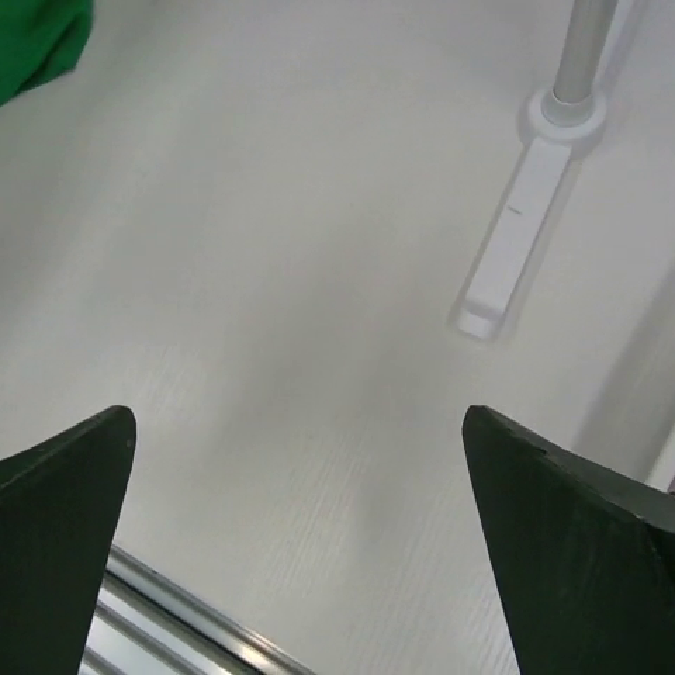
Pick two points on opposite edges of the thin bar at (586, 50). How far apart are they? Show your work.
Actual span ~ 2.3 cm
Edges: (563, 45), (600, 54)
Apparent span = sqrt((600 - 563)**2 + (54 - 45)**2) = 38 px
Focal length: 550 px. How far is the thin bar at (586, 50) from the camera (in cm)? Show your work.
Depth = focal length * actual span / apparent span = 550 * 2.3 / 38 = 33.3 cm
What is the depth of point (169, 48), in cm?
52.1
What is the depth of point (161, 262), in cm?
46.0
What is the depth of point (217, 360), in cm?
42.7
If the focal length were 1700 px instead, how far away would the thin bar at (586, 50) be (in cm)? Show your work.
Depth = focal length * actual span / apparent span = 1700 * 2.3 / 38 = 102.9 cm
